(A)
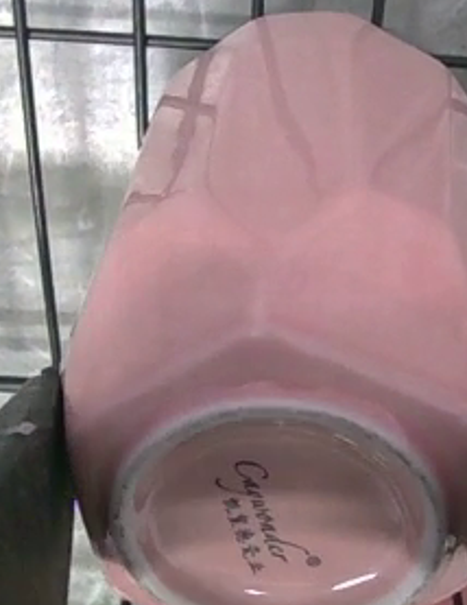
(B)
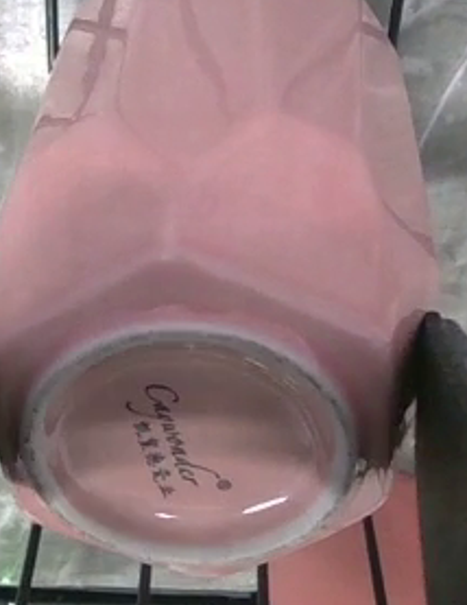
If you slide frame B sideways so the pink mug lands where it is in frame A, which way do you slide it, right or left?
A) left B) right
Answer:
B)
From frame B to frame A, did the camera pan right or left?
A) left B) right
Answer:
A)
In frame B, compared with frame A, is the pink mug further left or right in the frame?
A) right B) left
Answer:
B)
